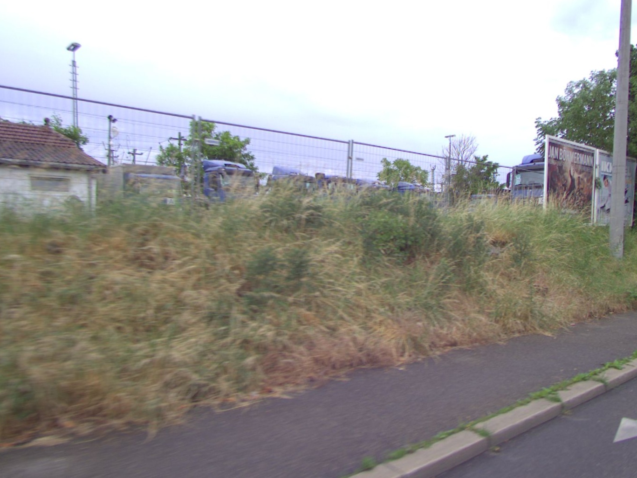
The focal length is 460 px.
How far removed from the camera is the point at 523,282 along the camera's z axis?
8858mm

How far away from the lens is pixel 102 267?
5141mm

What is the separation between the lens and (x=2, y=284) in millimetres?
4603

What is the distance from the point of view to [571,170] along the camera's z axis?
1571cm

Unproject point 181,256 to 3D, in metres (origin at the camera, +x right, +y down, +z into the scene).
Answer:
(-1.65, 0.21, 5.70)

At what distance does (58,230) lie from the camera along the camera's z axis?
17.7 ft

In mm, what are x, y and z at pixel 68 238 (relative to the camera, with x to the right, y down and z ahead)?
(-2915, -5, 5548)

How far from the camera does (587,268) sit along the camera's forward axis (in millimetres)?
9637

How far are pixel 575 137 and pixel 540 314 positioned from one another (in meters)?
13.4

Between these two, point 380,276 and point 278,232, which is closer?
point 380,276

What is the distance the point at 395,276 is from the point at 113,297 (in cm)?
439

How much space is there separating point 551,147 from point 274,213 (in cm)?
1100

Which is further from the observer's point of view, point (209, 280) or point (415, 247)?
point (415, 247)

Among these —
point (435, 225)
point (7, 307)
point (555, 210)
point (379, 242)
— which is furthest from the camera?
point (555, 210)

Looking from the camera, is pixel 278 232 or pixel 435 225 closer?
pixel 278 232

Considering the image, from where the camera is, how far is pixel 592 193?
16793 mm

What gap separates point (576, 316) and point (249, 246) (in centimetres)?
632

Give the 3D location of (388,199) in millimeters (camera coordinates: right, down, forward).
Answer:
(1446, -772, 9469)

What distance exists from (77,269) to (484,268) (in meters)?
6.03

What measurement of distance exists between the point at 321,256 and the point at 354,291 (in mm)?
893

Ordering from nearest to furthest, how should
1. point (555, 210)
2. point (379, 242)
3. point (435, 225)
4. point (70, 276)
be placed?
point (70, 276) < point (379, 242) < point (435, 225) < point (555, 210)

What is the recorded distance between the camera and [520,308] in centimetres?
772

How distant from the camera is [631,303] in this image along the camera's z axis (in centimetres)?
1028
